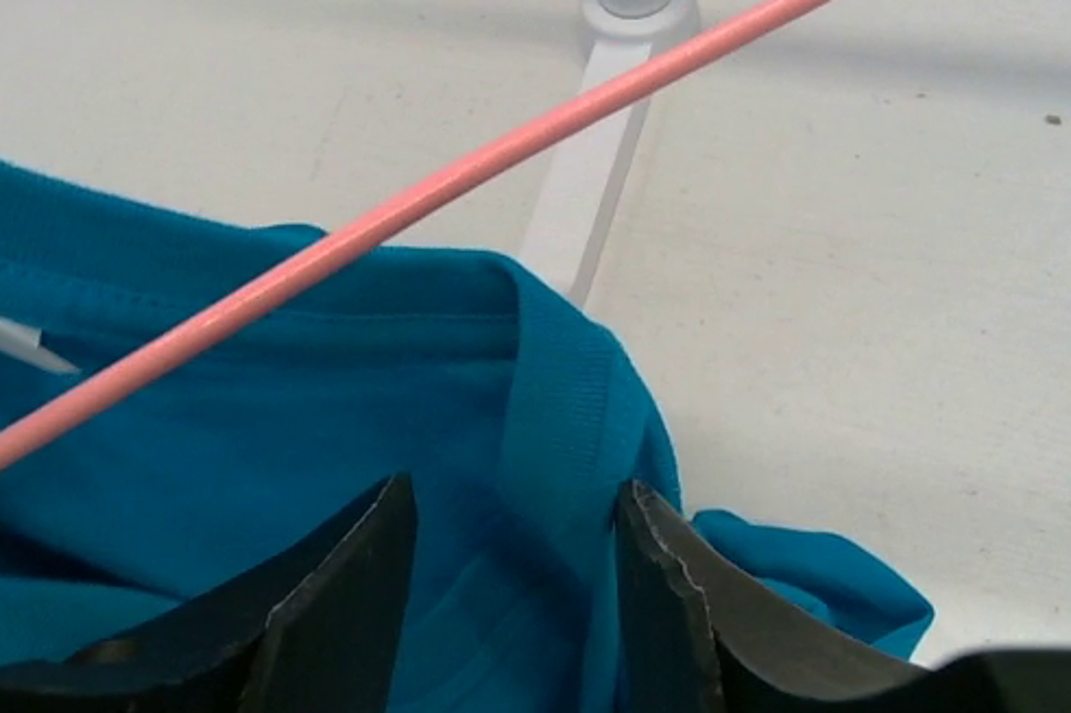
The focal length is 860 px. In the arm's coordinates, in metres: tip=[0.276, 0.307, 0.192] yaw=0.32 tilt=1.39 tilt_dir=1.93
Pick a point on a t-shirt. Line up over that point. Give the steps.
T-shirt: pixel (559, 428)
Spot straight below the gripper: (630, 691)
Gap right in the image ≈ 0.010 m, after correcting for the viewing angle (in raw pixels, the point is left of the landing spot)
Gap up in the image ≈ 0.010 m
Image right, in the arm's axes = (cos(yaw), sin(yaw)) = (cos(0.32), sin(0.32)) = (0.949, 0.315)
Image up, in the arm's axes = (-sin(yaw), cos(yaw)) = (-0.315, 0.949)
Move = gap right · image right + gap up · image up = 0.010 · (0.949, 0.315) + 0.010 · (-0.315, 0.949) = (0.006, 0.013) m
Goal = tip + move = (0.276, 0.307) + (0.006, 0.013) = (0.282, 0.320) m
Distance to move = √(0.006² + 0.013²) = 0.014 m
Lined up before moving (within 0.02 m)? 0.014 < 0.02, so yes
